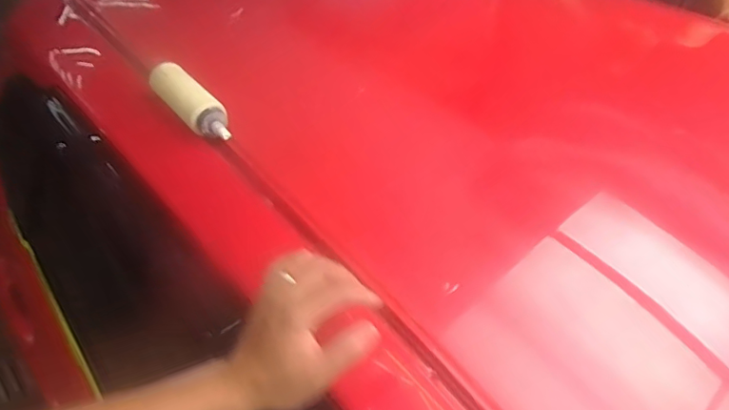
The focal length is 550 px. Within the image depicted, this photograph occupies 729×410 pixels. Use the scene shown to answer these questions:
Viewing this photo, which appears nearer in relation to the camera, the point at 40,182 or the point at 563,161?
the point at 563,161

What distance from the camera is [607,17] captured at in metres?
1.441

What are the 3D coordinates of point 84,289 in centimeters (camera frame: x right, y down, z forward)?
(-91.2, 27.4, 179.8)

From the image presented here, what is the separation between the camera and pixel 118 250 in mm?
1700

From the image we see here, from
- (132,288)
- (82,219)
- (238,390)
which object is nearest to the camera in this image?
(238,390)

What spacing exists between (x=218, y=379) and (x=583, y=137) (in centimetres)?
58.2

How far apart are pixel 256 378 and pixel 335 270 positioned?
0.380 ft

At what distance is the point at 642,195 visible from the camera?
0.708m

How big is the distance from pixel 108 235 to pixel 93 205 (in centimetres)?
11.7

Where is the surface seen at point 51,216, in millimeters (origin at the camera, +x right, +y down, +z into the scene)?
(-933, 36, 1649)

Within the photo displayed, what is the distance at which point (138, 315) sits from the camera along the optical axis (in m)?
1.866

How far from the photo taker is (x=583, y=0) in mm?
1461

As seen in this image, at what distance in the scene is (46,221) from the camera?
1663mm

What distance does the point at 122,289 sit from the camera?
71.16 inches

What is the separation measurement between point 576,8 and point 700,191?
888mm

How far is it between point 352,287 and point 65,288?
1.630 meters

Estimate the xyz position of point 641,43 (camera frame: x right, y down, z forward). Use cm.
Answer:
(70.8, -41.2, 141.0)

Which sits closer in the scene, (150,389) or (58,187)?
(150,389)

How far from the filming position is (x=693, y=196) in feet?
2.315

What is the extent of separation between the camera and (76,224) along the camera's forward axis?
1650mm

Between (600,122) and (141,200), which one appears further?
(141,200)

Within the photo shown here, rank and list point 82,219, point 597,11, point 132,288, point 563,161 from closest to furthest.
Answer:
1. point 563,161
2. point 597,11
3. point 82,219
4. point 132,288

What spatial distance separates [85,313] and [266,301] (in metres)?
1.604
